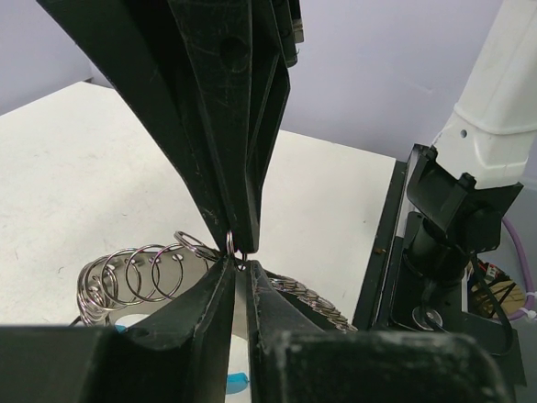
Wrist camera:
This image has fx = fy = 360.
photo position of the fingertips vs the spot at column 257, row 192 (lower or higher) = lower
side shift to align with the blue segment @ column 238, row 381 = 0.6 centimetres left
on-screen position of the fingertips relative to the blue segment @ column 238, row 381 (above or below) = above
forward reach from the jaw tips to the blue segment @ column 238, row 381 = 0.8 centimetres
